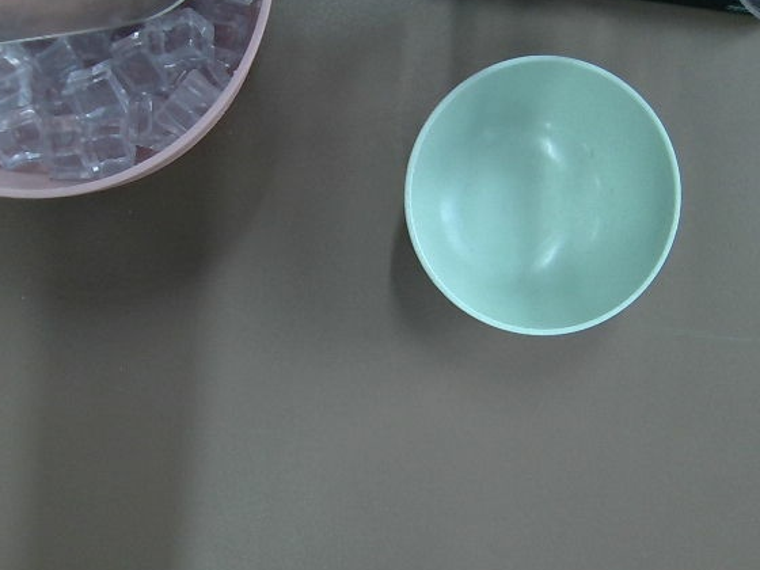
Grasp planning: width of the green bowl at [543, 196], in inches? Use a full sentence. For the green bowl at [543, 196], the width is 5.4 inches.
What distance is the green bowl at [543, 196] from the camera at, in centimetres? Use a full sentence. Looking through the camera, the green bowl at [543, 196] is about 35.4 centimetres away.
